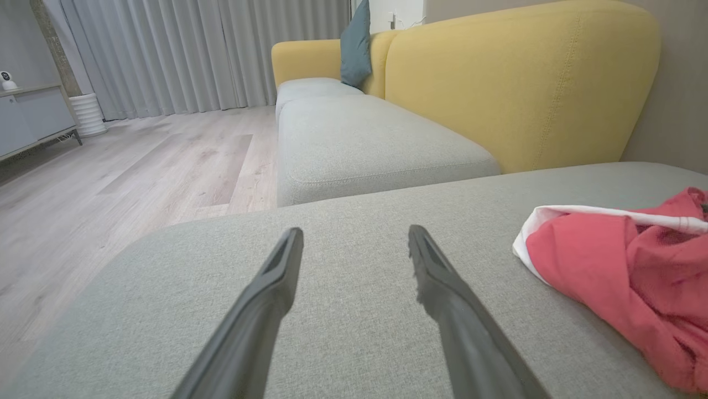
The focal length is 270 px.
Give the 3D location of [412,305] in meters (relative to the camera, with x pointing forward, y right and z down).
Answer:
(0.240, 0.052, 0.084)

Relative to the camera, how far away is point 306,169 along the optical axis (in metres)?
0.629

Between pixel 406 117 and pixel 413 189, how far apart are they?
571mm

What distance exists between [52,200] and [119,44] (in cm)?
253.8

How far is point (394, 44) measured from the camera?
4.487 ft

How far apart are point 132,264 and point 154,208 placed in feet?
3.561

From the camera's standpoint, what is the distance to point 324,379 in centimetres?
19.2

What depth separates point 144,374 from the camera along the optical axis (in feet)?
0.665

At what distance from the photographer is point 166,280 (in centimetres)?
29.4

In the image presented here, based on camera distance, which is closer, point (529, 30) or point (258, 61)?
point (529, 30)

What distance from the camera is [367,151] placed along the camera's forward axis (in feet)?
2.200

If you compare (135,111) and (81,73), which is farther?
(135,111)

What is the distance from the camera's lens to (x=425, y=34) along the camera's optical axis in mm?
1078

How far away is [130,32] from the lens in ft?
9.166

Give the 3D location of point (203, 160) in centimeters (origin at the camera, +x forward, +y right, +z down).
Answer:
(174.1, -97.8, -33.1)

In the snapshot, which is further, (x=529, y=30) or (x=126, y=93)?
(x=126, y=93)

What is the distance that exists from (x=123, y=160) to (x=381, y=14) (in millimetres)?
2297
